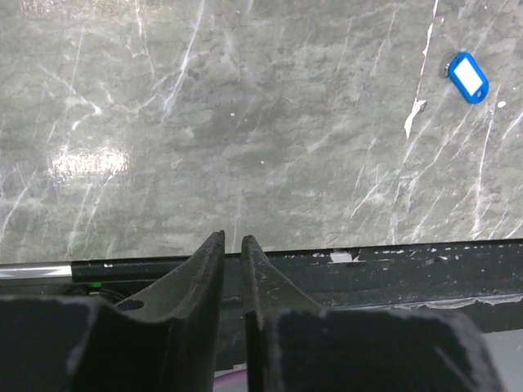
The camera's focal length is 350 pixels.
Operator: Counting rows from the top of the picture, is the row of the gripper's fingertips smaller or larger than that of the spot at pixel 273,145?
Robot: Larger
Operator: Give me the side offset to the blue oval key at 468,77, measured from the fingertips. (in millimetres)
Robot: 184 mm right
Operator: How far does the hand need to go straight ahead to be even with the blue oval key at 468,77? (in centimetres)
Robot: Roughly 17.6 cm
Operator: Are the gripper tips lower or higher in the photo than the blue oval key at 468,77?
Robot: Lower
